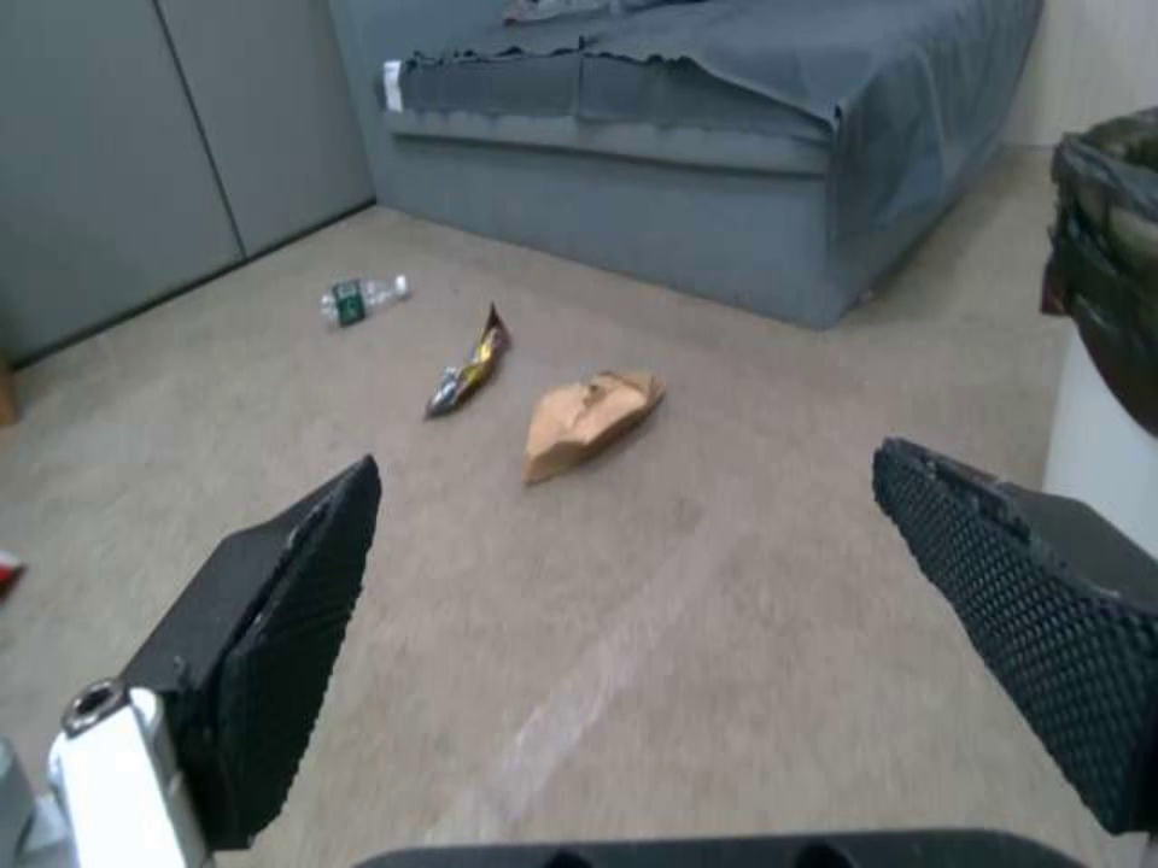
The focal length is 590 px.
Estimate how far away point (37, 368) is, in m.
1.231
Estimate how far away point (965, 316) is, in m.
0.813
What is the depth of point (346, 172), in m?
1.614
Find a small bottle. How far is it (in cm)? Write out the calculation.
Location: (351, 299)
Endpoints: (322, 313), (406, 277)
Apparent span = sqrt((406 - 322)**2 + (313 - 277)**2) = 91 px
Real span ~ 16.3 cm
Depth = focal length * real span / apparent span = 590 * 16.3 / 91 = 105.7 cm
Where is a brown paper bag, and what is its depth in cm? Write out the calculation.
Location: (577, 420)
Endpoints: (526, 449), (653, 375)
Apparent span = sqrt((653 - 526)**2 + (449 - 375)**2) = 147 px
Real span ~ 18.2 cm
Depth = focal length * real span / apparent span = 590 * 18.2 / 147 = 73.0 cm
